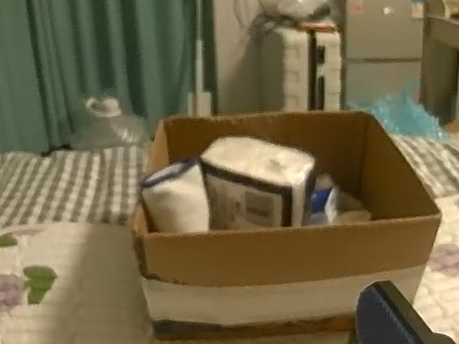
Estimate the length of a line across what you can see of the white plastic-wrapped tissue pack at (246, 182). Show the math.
True size ≈ 8.1 cm
Edge pixels: (204, 182), (315, 182)
Size in the image = 315 − 204 = 111 px
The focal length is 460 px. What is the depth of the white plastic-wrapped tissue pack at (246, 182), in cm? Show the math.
Depth = focal length × true size ÷ size in the image = 460 × 8.1 ÷ 111 = 33.6 cm
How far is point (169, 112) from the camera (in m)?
2.303
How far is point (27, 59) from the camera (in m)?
2.058
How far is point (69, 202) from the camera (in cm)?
49.3
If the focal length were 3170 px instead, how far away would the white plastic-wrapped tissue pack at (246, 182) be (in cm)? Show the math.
Depth = focal length × true size ÷ size in the image = 3170 × 8.1 ÷ 111 = 231.3 cm
